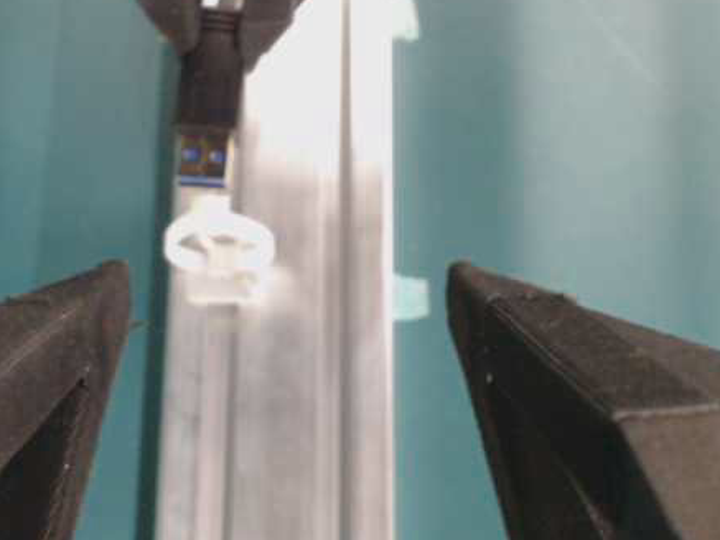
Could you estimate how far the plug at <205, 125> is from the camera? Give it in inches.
Approximately 8.3 in
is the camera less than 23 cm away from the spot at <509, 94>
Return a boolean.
False
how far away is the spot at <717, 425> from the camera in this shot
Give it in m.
Approximately 0.086 m
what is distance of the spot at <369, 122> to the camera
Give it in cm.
Approximately 30.2 cm
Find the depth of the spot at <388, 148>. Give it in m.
Approximately 0.299 m
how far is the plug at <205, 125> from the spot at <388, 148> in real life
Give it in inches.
Approximately 3.8 in
